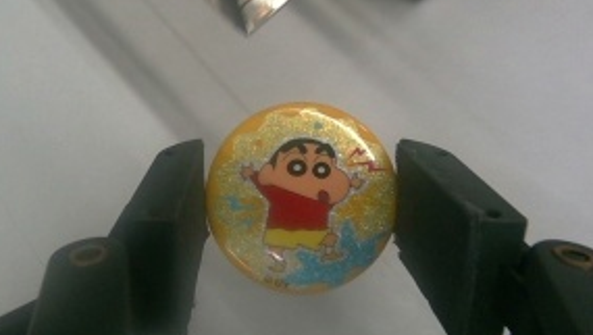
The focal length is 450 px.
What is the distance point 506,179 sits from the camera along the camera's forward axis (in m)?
0.161

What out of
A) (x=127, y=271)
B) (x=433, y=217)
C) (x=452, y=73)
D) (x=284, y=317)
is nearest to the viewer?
(x=127, y=271)

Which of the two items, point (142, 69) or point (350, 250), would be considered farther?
point (142, 69)

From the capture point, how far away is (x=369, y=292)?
152mm

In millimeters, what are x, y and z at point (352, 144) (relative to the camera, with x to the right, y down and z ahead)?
(11, -5, 90)

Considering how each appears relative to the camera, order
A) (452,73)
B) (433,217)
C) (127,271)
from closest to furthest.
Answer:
(127,271) < (433,217) < (452,73)

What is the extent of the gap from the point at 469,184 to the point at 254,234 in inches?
1.57

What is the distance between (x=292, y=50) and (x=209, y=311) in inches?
3.93

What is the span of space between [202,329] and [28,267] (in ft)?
0.219

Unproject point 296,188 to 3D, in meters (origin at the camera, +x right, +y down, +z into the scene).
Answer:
(0.000, 0.004, 0.088)

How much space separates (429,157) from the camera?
0.091 metres

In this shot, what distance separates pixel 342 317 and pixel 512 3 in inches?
5.29

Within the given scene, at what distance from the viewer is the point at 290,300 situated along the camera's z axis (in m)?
0.152

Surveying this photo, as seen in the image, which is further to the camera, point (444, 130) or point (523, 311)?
point (444, 130)

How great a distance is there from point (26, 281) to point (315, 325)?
0.333 ft

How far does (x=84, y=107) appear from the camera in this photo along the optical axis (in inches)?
6.65

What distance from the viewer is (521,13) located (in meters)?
0.178

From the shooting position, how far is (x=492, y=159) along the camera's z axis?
0.163m

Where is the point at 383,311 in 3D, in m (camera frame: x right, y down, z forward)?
(0.028, 0.046, 0.151)

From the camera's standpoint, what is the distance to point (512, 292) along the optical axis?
2.85 inches

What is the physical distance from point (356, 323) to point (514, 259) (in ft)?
0.284

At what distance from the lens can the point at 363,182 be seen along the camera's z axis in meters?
0.090
